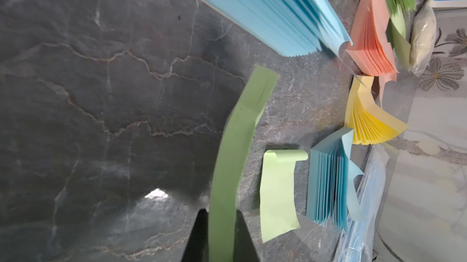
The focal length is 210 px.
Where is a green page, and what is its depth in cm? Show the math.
Position in the image: (277, 199)
Edge pixels: (276, 236), (286, 150)
Apparent size = √((286 − 276)² + (236 − 150)²) = 87 px
Actual size ≈ 7.3 cm
Distance = focal length × actual size ÷ apparent size = 210 × 7.3 ÷ 87 = 17.6 cm
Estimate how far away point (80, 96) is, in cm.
7.5
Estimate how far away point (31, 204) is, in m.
0.071
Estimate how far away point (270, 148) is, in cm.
15.9
